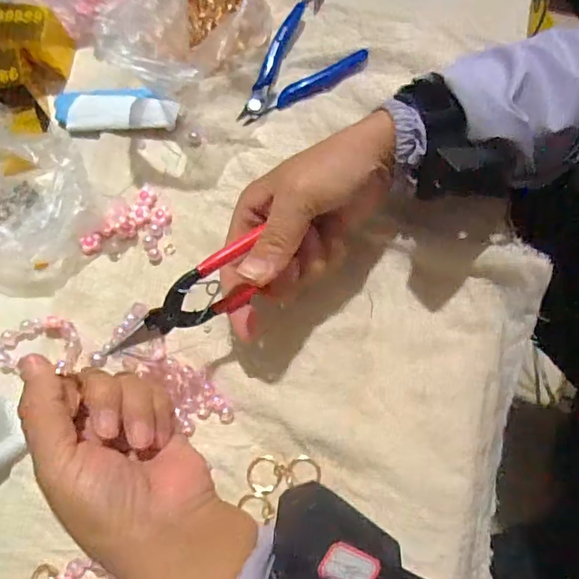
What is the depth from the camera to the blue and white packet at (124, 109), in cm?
40.1
